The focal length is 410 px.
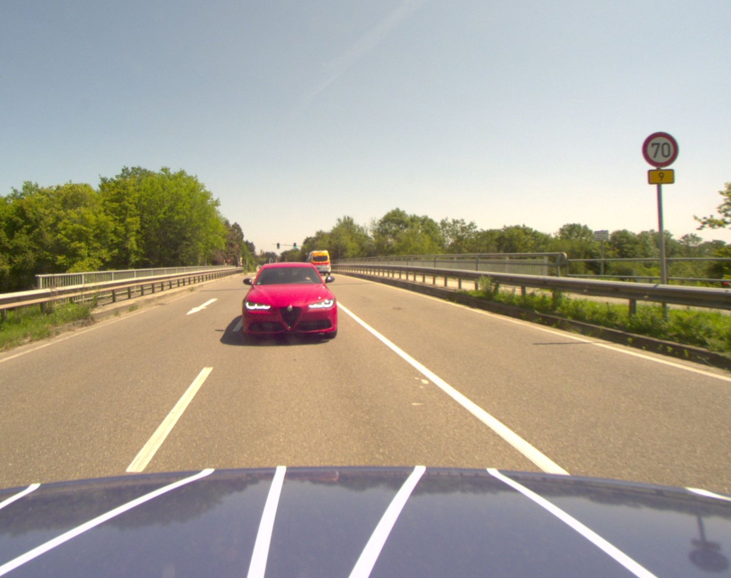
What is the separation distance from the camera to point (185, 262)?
53545 mm

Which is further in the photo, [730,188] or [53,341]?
[730,188]

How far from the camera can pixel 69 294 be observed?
29.2ft

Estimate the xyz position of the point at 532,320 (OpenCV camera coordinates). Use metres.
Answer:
(3.56, 0.67, 10.28)

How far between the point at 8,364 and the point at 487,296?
37.7 feet

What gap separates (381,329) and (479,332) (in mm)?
2011

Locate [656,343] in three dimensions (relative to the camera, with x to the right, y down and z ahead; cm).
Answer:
(436, 81, 755)

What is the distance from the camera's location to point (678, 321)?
8350 mm

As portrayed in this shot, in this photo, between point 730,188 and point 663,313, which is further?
point 730,188

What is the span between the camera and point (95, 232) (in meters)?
38.6

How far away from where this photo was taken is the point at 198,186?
49.7 m

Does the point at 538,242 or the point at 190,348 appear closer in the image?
the point at 190,348

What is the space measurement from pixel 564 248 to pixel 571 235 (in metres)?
8.69

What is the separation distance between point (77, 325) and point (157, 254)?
5729 cm

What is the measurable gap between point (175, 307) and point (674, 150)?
1366 centimetres

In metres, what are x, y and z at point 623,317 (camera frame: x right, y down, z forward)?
(4.89, 0.52, 9.41)

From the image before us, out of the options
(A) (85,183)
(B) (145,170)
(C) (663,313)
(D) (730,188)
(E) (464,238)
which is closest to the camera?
(C) (663,313)

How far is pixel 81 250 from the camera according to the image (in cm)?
3663

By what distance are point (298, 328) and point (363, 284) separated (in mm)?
16838

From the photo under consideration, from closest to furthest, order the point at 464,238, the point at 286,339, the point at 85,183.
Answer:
the point at 286,339 < the point at 85,183 < the point at 464,238

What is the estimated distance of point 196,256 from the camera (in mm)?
53416

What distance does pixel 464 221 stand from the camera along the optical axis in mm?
71046

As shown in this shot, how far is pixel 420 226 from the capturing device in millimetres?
62677
